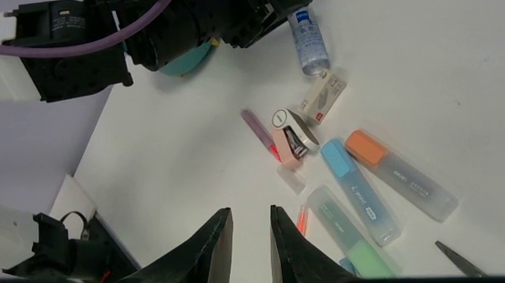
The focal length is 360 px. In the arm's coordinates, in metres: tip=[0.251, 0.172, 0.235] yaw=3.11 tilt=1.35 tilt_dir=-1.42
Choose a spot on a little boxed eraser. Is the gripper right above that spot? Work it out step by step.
Little boxed eraser: at (327, 87)
Where the gripper would land: (414, 268)
Offset right in the picture ≈ -0.047 m
Offset up in the picture ≈ 0.184 m
Picture right, in the arm's axes = (cos(yaw), sin(yaw)) = (cos(3.11), sin(3.11)) = (-1.000, 0.032)
Picture up, in the arm's axes = (-sin(yaw), cos(yaw)) = (-0.032, -1.000)
Move = offset right × picture right + offset up × picture up = -0.047 × (-1.000, 0.032) + 0.184 × (-0.032, -1.000) = (0.041, -0.186) m
New position = tip + move = (0.251, 0.172) + (0.041, -0.186) = (0.292, -0.014) m
Length of the move = √(0.041² + (-0.186)²) = 0.190 m
Lined up (within 0.02 m)? 0.190 ≥ 0.02, so no
